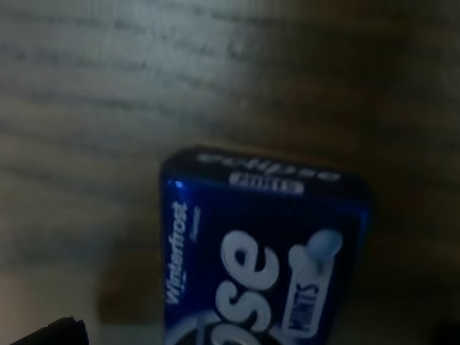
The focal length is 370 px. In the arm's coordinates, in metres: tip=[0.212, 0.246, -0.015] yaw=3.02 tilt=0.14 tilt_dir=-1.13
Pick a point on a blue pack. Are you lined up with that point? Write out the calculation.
Blue pack: pixel (248, 282)
Going straight down, the gripper lands at: (265, 321)
Gap right in the picture ≈ -0.003 m
Gap up in the picture ≈ 0.023 m
Picture right, in the arm's axes = (cos(yaw), sin(yaw)) = (cos(3.02), sin(3.02)) = (-0.993, 0.121)
Picture up, in the arm's axes = (-sin(yaw), cos(yaw)) = (-0.121, -0.993)
Move = gap right · picture right + gap up · picture up = -0.003 · (-0.993, 0.121) + 0.023 · (-0.121, -0.993) = (0.000, -0.023) m
New position = tip + move = (0.212, 0.246) + (0.000, -0.023) = (0.212, 0.223) m
Length of the move = √(0.000² + (-0.023)²) = 0.023 m
Lined up (within 0.02 m)? 0.023 ≥ 0.02, so no
